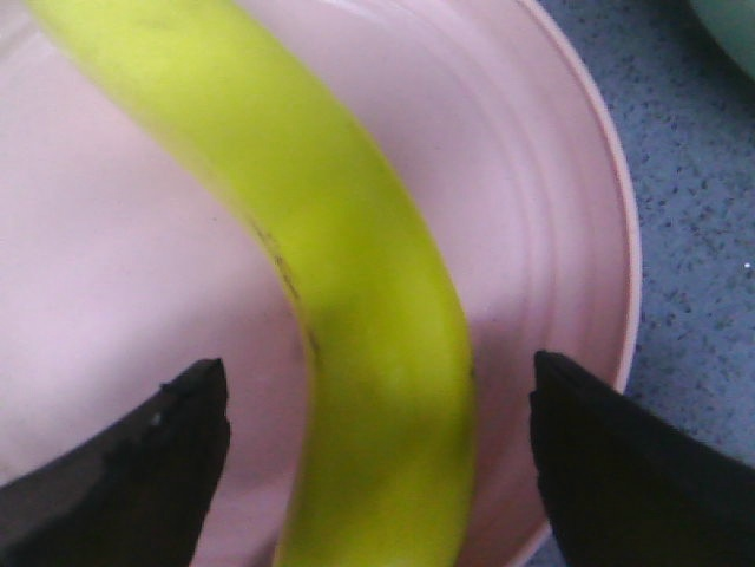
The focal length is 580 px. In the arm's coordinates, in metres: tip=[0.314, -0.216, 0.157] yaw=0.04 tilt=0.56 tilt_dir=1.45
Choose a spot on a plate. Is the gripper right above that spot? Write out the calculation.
Plate: at (117, 236)
Going straight down, the gripper lands at: (373, 423)
Offset right in the image ≈ -0.064 m
Offset up in the image ≈ 0.043 m
Image right, in the arm's axes = (cos(yaw), sin(yaw)) = (cos(0.04), sin(0.04)) = (0.999, 0.040)
Image up, in the arm's axes = (-sin(yaw), cos(yaw)) = (-0.040, 0.999)
Move = offset right × image right + offset up × image up = -0.064 × (0.999, 0.040) + 0.043 × (-0.040, 0.999) = (-0.066, 0.040) m
Target = tip + move = (0.314, -0.216) + (-0.066, 0.040) = (0.248, -0.176) m
Length of the move = √((-0.066)² + 0.040²) = 0.077 m
Lined up (within 0.02 m)? 0.077 ≥ 0.02, so no
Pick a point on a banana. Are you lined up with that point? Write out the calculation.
Banana: at (353, 307)
Going straight down, the gripper lands at: (373, 423)
Offset right in the image ≈ -0.005 m
Offset up in the image ≈ 0.023 m
Image right, in the arm's axes = (cos(yaw), sin(yaw)) = (cos(0.04), sin(0.04)) = (0.999, 0.040)
Image up, in the arm's axes = (-sin(yaw), cos(yaw)) = (-0.040, 0.999)
Move = offset right × image right + offset up × image up = -0.005 × (0.999, 0.040) + 0.023 × (-0.040, 0.999) = (-0.006, 0.023) m
Target = tip + move = (0.314, -0.216) + (-0.006, 0.023) = (0.308, -0.193) m
Length of the move = √((-0.006)² + 0.023²) = 0.024 m
Lined up (within 0.02 m)? 0.024 ≥ 0.02, so no
